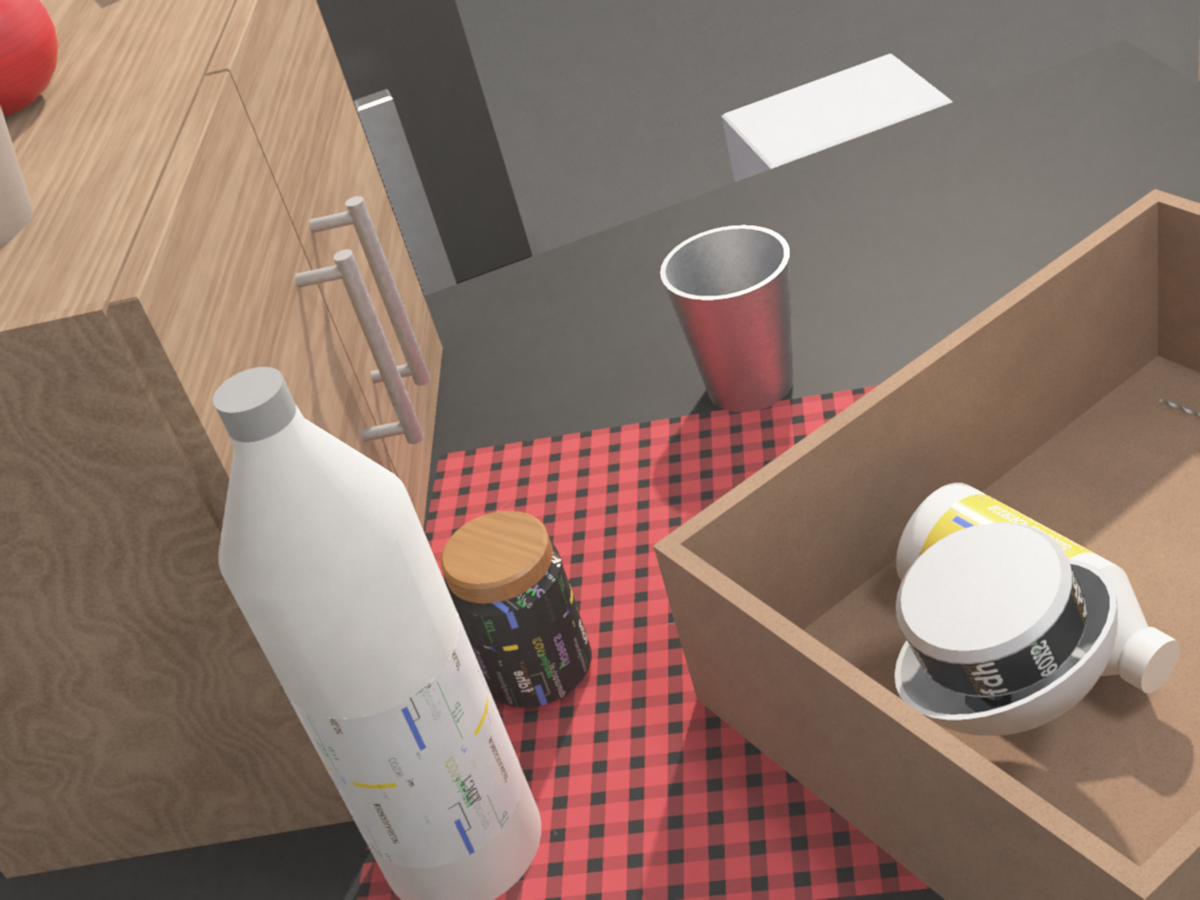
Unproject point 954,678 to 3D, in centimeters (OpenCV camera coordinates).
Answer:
(16.6, 10.7, 70.7)

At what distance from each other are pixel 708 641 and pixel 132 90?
424 millimetres

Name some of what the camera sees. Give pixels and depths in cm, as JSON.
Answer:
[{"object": "cup", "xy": [736, 324], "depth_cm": 97.8}, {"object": "jar", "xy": [516, 608], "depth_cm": 81.6}]

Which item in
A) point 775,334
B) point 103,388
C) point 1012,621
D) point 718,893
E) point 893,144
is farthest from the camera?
point 893,144

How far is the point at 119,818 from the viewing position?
2.731 feet

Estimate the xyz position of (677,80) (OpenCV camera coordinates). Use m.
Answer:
(0.172, -0.822, 3.350)

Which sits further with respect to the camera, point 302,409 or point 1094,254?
point 1094,254

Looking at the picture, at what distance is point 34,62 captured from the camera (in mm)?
792

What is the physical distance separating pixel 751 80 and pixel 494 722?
8.917 feet

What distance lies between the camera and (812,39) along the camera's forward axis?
3.352 meters

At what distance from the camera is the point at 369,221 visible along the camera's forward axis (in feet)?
2.917

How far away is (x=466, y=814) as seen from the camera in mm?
736

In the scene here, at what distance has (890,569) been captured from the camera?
2.909 feet

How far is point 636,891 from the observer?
0.760 m

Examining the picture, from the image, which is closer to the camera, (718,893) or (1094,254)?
(718,893)

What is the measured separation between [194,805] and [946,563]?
426mm

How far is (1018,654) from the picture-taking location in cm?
68.6

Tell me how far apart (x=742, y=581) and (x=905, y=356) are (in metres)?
0.299
